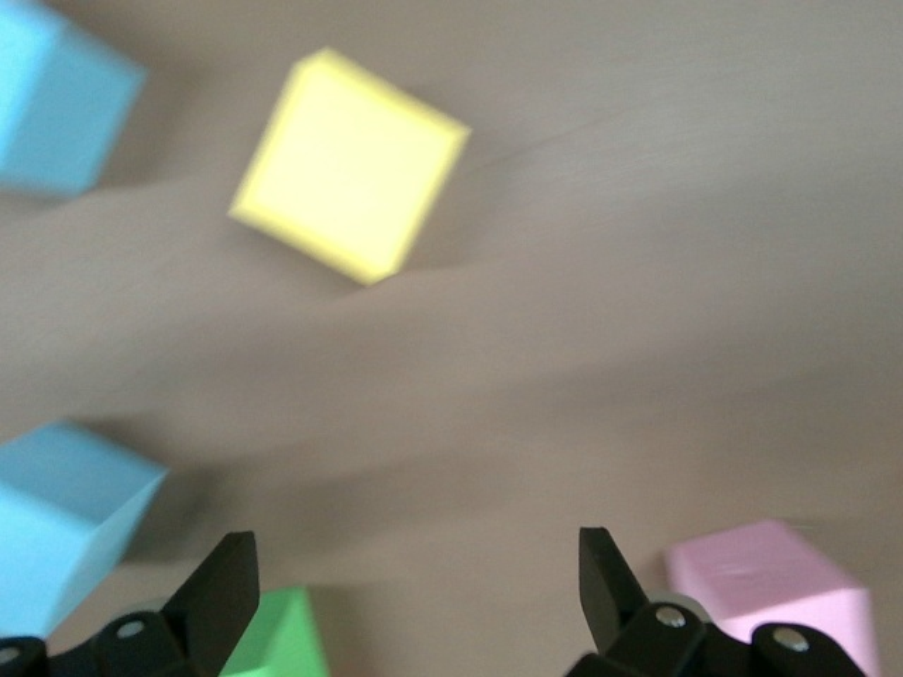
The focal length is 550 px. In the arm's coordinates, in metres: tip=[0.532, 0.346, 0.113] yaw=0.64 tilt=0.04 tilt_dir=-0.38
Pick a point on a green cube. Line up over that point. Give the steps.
Green cube: at (280, 638)
Going straight down, the gripper lands at: (426, 422)
Error right in the image ≈ -0.070 m
Error up in the image ≈ -0.092 m
Image right, in the arm's axes = (cos(yaw), sin(yaw)) = (cos(0.64), sin(0.64)) = (0.802, 0.597)
Image up, in the arm's axes = (-sin(yaw), cos(yaw)) = (-0.597, 0.802)
Move = error right × image right + error up × image up = -0.070 × (0.802, 0.597) + (-0.092) × (-0.597, 0.802) = (-0.001, -0.116) m
New position = tip + move = (0.532, 0.346) + (-0.001, -0.116) = (0.531, 0.230) m
Length of the move = √((-0.001)² + (-0.116)²) = 0.116 m
Already lined up (within 0.02 m)? 0.116 ≥ 0.02, so no
